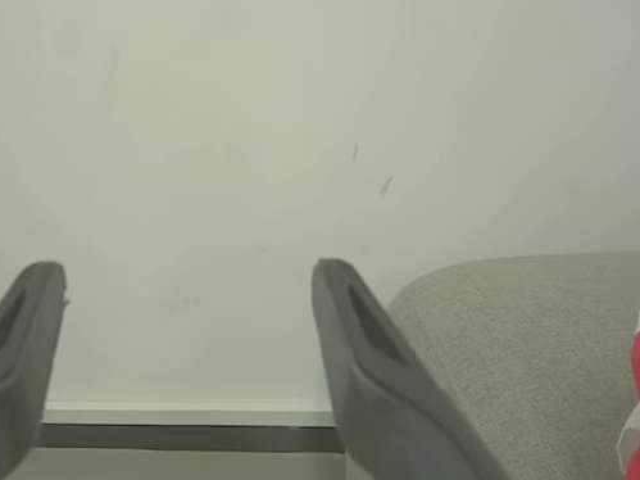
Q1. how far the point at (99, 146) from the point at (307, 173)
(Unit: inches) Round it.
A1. 8 inches

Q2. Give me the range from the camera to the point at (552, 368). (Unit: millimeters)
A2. 383 millimeters

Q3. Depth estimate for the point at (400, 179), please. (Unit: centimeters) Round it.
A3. 63 centimeters

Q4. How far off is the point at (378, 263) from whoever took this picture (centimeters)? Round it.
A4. 67 centimeters

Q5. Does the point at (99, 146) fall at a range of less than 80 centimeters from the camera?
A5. yes

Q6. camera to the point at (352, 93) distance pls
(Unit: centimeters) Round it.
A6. 59 centimeters

